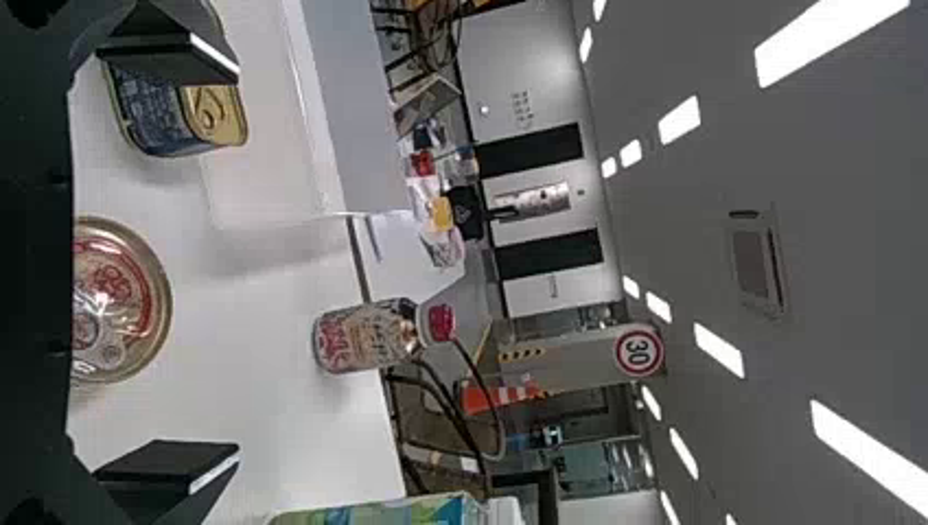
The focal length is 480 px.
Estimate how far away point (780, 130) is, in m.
2.967
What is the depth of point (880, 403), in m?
2.492
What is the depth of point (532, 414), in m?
7.679
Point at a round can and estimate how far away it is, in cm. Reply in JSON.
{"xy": [119, 300], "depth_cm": 22.4}
